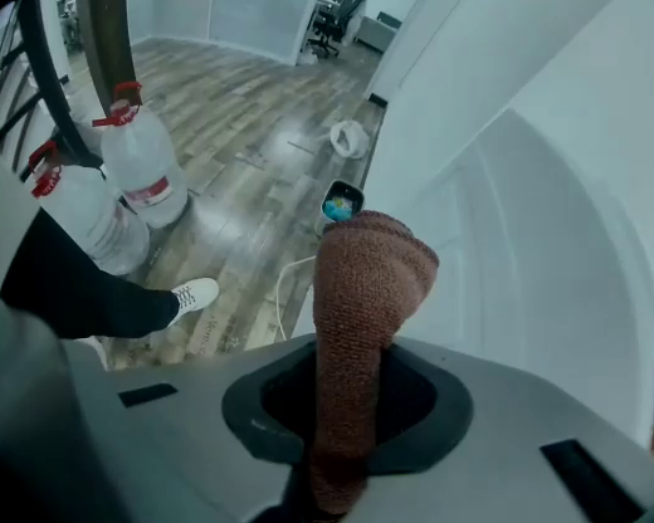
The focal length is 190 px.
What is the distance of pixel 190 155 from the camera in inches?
32.85

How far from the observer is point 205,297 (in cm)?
67.2

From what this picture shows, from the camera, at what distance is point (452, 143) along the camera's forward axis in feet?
0.984

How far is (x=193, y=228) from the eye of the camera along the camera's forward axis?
2.462 ft

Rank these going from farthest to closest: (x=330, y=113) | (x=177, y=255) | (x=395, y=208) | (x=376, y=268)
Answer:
(x=330, y=113) > (x=177, y=255) > (x=395, y=208) > (x=376, y=268)

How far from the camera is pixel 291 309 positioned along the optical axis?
781 mm

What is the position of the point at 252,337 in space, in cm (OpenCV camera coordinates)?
(-29.1, 29.6, 70.8)

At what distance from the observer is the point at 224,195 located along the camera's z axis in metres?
0.836

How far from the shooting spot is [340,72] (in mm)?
1703

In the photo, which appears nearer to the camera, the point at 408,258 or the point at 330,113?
the point at 408,258

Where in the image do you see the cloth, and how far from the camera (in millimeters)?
(366, 282), 78 millimeters

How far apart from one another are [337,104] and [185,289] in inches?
70.65

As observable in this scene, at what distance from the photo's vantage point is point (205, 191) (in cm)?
81.1

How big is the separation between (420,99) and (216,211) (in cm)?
104.7

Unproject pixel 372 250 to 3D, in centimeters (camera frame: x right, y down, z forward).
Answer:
(2.0, -0.5, 8.2)

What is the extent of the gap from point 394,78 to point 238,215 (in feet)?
6.481

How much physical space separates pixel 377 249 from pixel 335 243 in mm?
21

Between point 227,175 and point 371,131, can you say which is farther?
point 371,131
